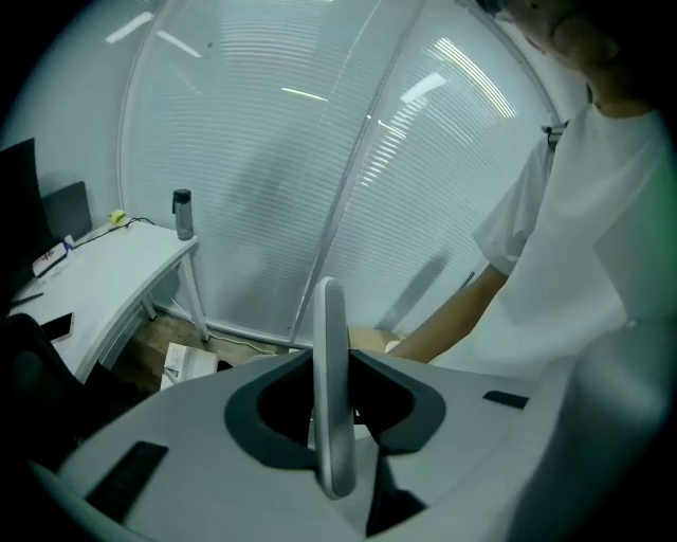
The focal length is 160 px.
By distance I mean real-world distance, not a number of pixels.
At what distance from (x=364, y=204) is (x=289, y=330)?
36.02 inches

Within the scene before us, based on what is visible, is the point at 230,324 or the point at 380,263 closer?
the point at 380,263

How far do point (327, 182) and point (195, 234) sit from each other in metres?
0.605

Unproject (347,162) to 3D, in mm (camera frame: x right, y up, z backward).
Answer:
(38, 399, -513)

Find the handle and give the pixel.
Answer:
(330, 392)

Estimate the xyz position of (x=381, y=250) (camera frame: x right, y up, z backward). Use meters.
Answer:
(0.210, 0.103, -0.737)

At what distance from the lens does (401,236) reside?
2.300 ft

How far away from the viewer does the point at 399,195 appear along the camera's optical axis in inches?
23.36

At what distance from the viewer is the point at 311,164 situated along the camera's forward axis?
50.8cm

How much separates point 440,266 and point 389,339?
0.625 m

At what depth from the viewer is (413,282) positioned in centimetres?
86.7

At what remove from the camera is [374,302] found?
0.935 meters

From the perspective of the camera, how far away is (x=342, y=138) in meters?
0.462

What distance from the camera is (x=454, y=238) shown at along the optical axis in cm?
72.1

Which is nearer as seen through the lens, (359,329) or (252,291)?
(252,291)

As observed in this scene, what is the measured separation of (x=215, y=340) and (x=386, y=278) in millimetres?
1203

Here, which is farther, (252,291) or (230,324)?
(230,324)

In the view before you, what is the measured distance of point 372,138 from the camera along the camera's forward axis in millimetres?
463
